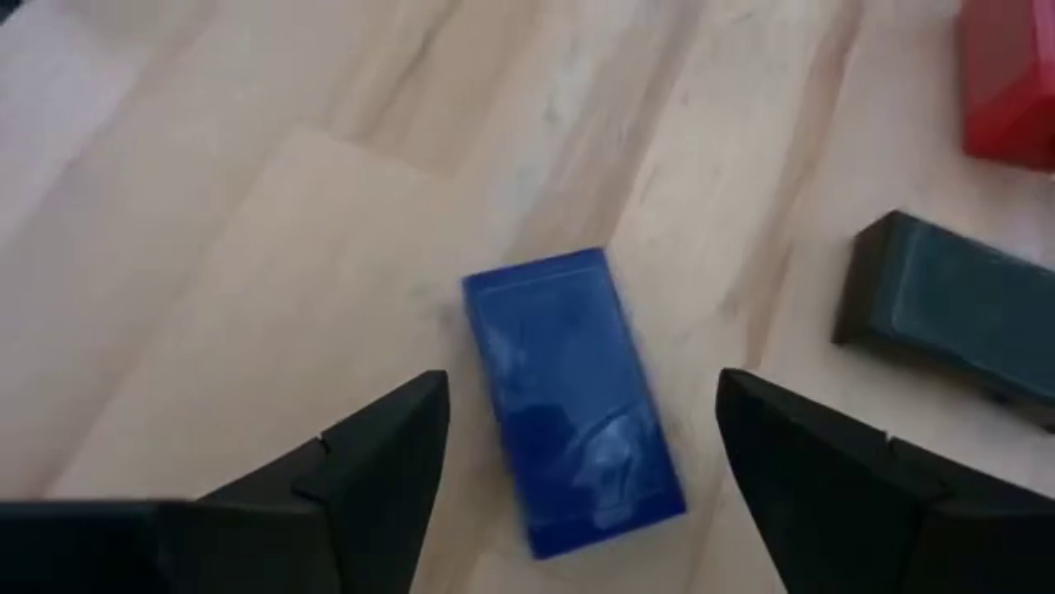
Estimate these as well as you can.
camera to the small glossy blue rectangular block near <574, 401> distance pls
10.9 cm
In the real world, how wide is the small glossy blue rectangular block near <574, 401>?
3.2 cm
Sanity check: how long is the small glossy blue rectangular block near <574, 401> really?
5.8 cm
